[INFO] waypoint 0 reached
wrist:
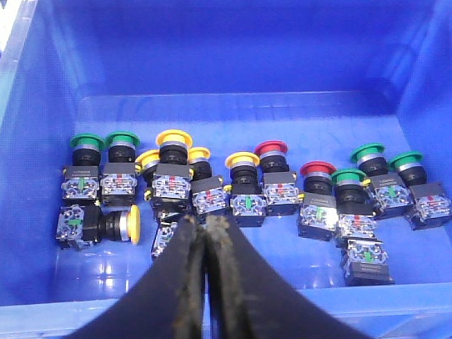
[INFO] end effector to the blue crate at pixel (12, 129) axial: 19.6 centimetres
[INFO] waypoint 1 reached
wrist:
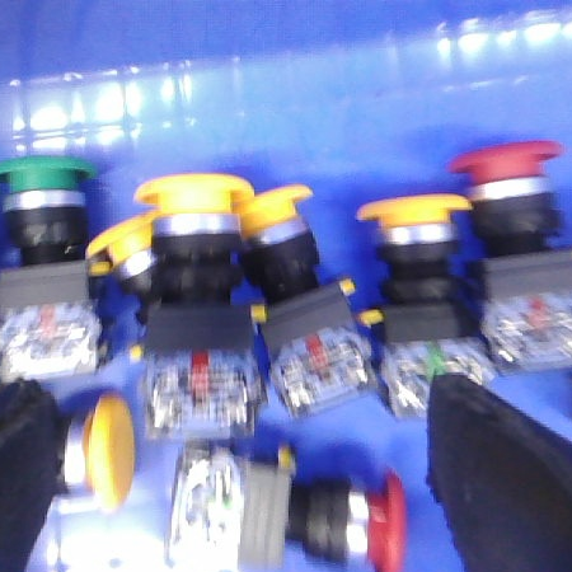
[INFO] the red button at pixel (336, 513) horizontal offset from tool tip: Right: 3.5 centimetres
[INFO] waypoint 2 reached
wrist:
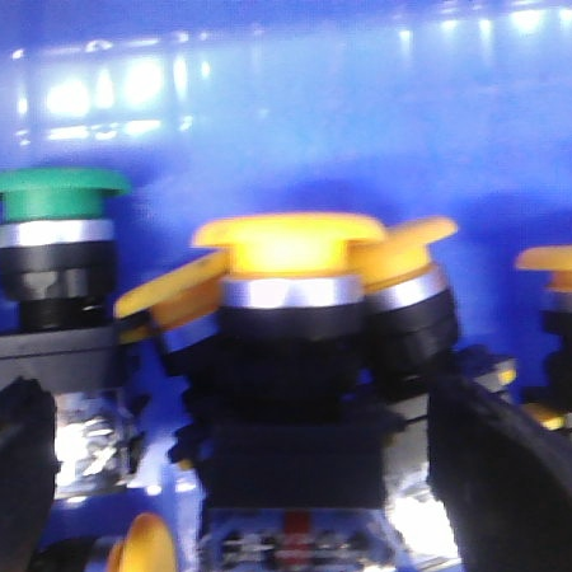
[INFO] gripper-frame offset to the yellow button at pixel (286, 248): Right: 1.0 centimetres, up: 3.6 centimetres and forward: 1.3 centimetres
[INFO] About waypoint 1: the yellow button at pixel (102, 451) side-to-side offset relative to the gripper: Left: 4.2 centimetres
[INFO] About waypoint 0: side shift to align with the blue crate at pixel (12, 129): Left: 13.8 centimetres
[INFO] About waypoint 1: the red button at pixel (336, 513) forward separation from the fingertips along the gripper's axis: 7.1 centimetres
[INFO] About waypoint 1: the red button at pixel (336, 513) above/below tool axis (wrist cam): Down: 7.5 centimetres
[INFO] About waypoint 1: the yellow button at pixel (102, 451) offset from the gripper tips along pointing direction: 7.7 centimetres
